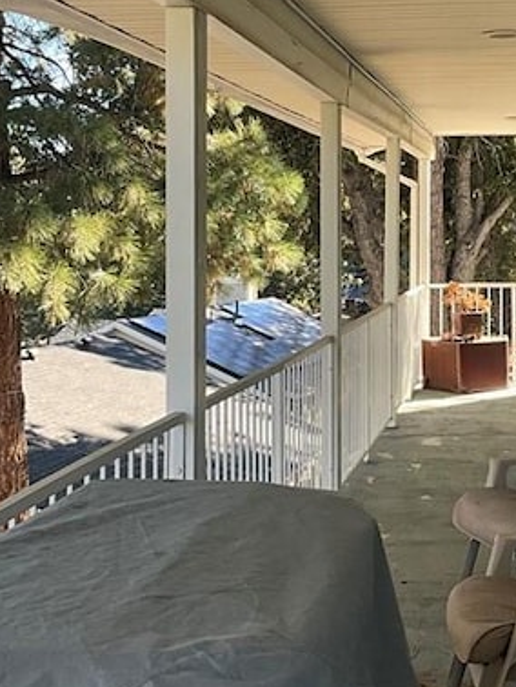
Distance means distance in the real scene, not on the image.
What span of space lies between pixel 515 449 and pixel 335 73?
10.6ft

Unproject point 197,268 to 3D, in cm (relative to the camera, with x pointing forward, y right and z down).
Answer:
(397, -21, -27)

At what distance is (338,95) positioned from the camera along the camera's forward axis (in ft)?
21.8

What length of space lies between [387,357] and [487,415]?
3.69ft

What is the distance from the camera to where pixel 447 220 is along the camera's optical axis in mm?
19771

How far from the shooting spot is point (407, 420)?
376 inches

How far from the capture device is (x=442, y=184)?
18694 mm

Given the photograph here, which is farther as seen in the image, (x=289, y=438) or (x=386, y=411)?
(x=386, y=411)

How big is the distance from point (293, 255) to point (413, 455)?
4045 mm

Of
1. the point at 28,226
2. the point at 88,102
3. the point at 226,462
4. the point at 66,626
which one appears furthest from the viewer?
the point at 88,102

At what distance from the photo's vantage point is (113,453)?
3.37 metres

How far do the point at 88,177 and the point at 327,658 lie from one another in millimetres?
7570

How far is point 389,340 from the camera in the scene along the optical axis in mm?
9376

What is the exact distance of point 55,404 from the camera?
11.7m

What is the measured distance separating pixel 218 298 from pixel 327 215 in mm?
4883

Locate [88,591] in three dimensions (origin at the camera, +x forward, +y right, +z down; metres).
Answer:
(1.86, -0.27, 0.40)

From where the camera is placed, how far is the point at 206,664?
5.06ft

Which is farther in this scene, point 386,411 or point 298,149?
point 298,149

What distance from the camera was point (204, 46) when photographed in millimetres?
3994

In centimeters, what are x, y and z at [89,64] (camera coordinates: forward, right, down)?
(1039, -157, -263)

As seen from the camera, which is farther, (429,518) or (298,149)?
(298,149)

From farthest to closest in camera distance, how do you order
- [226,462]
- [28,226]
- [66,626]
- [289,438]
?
[28,226], [289,438], [226,462], [66,626]

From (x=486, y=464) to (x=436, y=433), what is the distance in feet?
4.20
